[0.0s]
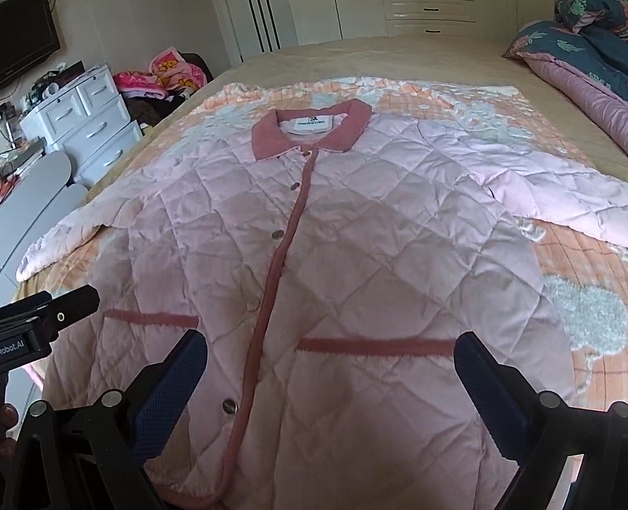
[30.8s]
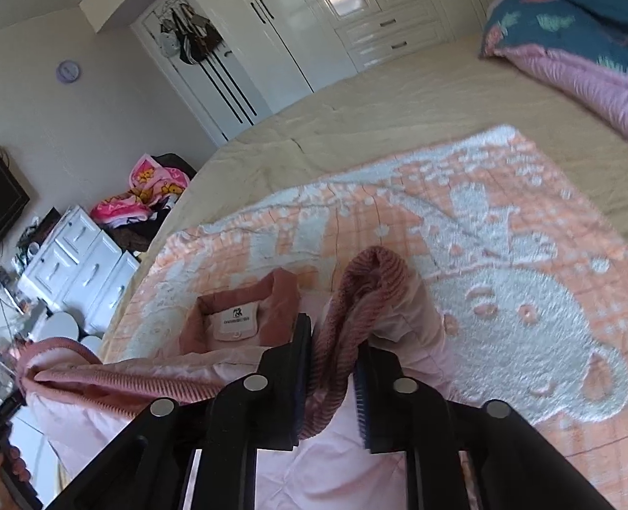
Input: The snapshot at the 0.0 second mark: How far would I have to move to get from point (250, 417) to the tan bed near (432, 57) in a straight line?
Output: 50.2in.
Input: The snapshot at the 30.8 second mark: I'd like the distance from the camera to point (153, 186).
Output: 79.0in.
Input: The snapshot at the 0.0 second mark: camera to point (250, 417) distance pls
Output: 8.5in.
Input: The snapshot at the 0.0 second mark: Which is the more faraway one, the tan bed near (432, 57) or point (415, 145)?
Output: The tan bed near (432, 57).
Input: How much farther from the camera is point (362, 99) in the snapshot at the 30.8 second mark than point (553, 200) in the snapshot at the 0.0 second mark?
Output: 27.8in.
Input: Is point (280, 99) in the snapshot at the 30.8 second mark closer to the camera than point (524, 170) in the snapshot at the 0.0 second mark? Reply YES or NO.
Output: NO.
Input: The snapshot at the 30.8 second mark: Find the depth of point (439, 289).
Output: 13.4in.
